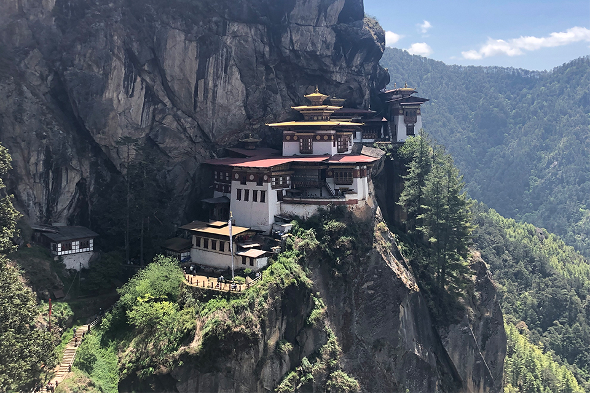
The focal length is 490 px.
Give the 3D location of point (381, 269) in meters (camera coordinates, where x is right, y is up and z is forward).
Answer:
(9.03, -7.61, 51.44)

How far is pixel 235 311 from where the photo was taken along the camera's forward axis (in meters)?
39.4

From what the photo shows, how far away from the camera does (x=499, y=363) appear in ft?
219

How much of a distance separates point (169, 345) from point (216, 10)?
39.6m

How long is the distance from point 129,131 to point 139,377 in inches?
1053

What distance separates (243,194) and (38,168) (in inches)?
804

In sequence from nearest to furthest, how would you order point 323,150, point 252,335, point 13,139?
point 252,335
point 13,139
point 323,150

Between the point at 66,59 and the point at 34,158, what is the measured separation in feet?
34.9

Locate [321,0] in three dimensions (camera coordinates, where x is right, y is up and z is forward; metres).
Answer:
(3.74, 27.40, 68.88)

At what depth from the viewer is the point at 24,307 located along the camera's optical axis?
36594 millimetres

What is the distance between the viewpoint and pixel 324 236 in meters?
49.8

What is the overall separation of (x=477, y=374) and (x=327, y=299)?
2628cm

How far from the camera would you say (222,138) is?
6097 cm

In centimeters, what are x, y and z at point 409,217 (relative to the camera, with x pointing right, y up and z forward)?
(1563, -289, 6712)

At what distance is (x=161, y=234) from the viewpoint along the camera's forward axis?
50.9 metres

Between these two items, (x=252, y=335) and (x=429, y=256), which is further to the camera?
(x=429, y=256)

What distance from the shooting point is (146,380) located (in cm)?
3816

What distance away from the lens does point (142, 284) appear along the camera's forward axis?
42031 millimetres

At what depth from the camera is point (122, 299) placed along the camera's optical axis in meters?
42.1

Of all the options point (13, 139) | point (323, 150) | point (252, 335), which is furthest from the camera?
point (323, 150)

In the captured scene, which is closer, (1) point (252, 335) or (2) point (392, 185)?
(1) point (252, 335)

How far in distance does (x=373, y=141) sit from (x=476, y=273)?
24118 millimetres

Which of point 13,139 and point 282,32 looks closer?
point 13,139
